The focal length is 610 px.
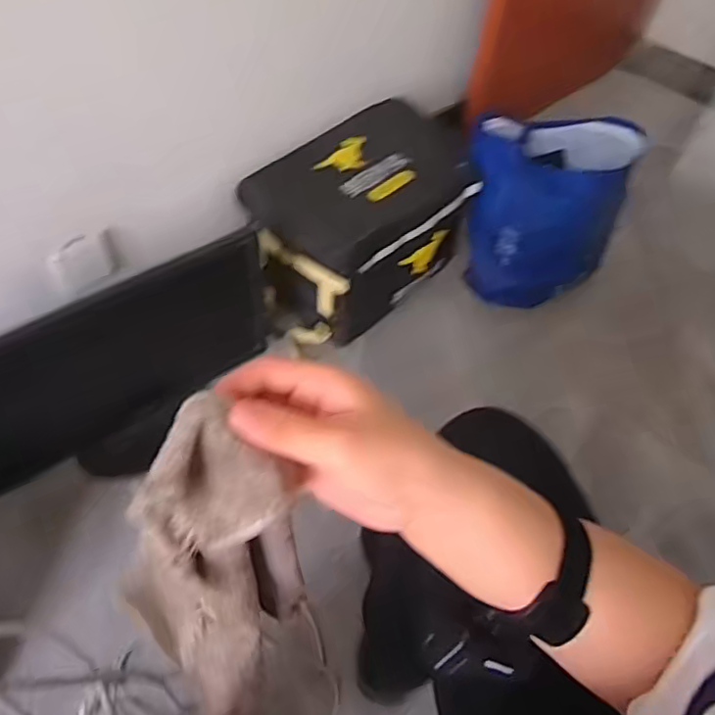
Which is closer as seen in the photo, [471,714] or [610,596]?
[610,596]

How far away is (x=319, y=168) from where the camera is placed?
1.157 meters

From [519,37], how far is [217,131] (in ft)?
2.808

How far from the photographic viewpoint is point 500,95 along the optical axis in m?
1.558

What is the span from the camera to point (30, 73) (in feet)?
2.696

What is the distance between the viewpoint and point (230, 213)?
110.8cm

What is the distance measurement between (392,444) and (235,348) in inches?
30.19

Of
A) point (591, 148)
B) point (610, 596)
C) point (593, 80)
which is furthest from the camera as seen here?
point (593, 80)

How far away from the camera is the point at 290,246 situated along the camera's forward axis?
44.00 inches

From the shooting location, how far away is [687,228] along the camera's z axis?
213.7 cm

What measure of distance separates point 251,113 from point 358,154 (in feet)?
0.740

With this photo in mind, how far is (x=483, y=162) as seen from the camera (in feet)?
3.928

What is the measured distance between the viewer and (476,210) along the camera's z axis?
125.4 centimetres

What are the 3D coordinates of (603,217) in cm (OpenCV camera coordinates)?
(47.8, -27.1, 117.6)

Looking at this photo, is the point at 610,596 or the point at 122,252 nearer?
the point at 610,596

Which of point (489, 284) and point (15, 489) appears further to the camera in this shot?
point (489, 284)

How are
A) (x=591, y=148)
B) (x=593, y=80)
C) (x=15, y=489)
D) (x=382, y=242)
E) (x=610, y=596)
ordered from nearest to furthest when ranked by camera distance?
1. (x=610, y=596)
2. (x=15, y=489)
3. (x=382, y=242)
4. (x=591, y=148)
5. (x=593, y=80)

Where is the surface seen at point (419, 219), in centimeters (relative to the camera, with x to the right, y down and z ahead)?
(11.4, -25.3, 111.3)

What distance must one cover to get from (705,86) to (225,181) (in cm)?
174.8

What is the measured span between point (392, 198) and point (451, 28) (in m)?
0.520

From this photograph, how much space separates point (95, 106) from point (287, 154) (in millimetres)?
361

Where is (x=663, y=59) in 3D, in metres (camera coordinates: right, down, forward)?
(1.000, -0.975, 1.981)

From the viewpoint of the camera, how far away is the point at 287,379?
305 millimetres
